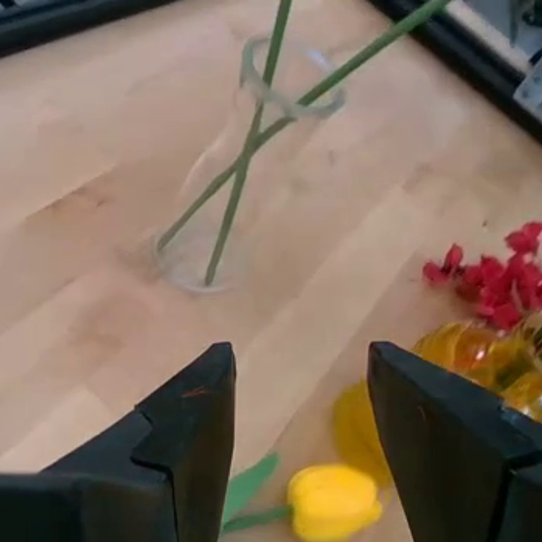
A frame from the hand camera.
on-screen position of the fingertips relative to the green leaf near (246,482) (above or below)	above
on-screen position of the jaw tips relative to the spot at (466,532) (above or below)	above
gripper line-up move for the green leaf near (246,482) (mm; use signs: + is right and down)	[-14, +114]
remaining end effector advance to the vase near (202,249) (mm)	208
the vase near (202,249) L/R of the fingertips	left
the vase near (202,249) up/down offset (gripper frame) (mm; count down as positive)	+32
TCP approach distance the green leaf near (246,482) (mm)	95
